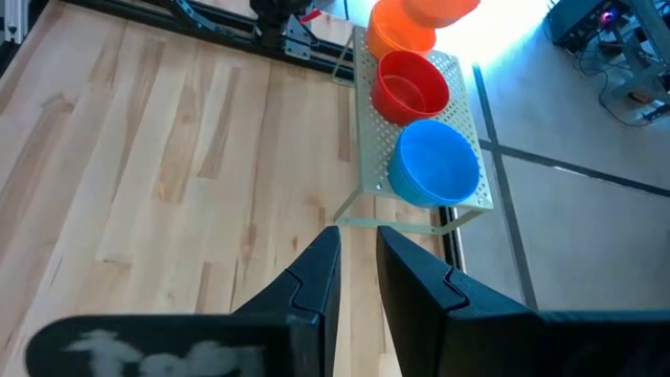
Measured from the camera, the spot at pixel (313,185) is 23.0 in away.
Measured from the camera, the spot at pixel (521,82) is 105.1 in away.
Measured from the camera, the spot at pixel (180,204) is 19.5 in away.
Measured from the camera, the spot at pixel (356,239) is 22.4 in away.
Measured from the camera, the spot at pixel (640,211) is 96.0 in away.
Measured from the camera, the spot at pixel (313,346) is 1.9 in away.
